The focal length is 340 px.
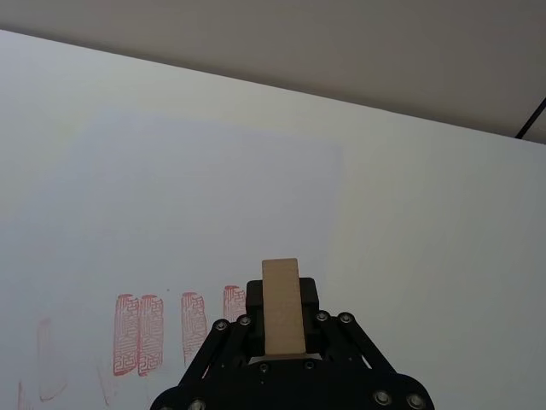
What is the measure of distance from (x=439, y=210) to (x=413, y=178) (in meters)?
0.028

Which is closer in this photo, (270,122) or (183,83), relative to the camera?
(270,122)

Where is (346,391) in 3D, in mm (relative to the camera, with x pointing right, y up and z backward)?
(22, -55, -99)

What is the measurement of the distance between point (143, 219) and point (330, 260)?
4.64 inches

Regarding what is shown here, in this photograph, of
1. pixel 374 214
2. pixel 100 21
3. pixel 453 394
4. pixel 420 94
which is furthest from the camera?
pixel 100 21

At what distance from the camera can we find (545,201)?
215 millimetres

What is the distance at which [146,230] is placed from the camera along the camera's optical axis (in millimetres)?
206

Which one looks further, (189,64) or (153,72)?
(189,64)

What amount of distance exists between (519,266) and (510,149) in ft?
0.307

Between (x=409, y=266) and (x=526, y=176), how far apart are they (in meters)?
0.114

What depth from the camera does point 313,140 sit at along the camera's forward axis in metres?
0.246

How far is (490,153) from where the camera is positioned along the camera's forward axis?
0.777 feet

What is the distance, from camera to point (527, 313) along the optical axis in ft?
0.576

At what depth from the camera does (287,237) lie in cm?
20.3

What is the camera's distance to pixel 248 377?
0.109 meters

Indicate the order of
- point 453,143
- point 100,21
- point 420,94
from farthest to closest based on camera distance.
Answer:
point 100,21, point 420,94, point 453,143

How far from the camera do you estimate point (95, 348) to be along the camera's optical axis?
165 millimetres

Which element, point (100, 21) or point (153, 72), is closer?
point (153, 72)

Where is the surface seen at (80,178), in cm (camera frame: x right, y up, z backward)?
(-13.1, 1.8, -22.8)

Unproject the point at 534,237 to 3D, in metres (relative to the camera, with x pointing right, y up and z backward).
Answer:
(0.159, -0.019, -0.201)

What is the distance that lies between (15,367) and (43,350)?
1.2 cm

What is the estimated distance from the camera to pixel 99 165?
23.5 centimetres

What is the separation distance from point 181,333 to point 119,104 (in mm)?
192
